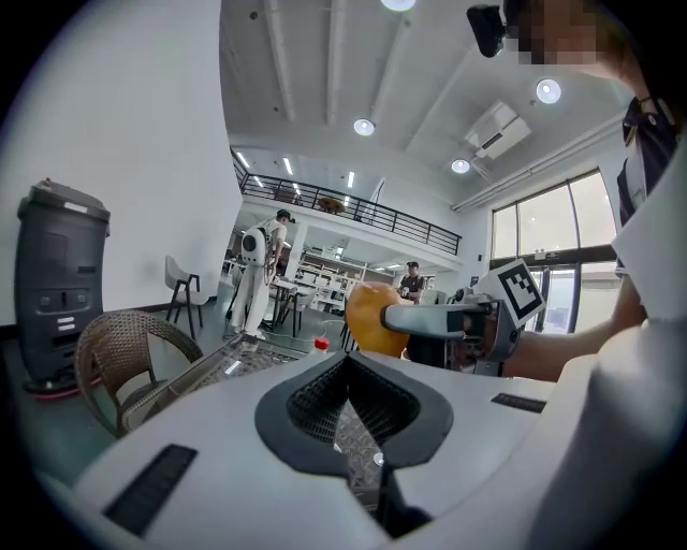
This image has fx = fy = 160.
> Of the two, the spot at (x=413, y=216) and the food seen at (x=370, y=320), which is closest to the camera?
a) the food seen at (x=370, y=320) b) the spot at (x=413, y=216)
a) the food seen at (x=370, y=320)
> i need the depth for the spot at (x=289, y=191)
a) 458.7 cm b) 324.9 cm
a) 458.7 cm
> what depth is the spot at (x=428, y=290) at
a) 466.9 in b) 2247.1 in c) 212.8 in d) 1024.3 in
c) 212.8 in
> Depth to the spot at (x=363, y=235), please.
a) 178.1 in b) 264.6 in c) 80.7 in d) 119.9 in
a) 178.1 in
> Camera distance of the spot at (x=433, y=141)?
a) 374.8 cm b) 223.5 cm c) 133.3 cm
a) 374.8 cm
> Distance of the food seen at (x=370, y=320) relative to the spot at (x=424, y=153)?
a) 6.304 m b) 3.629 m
a) 6.304 m
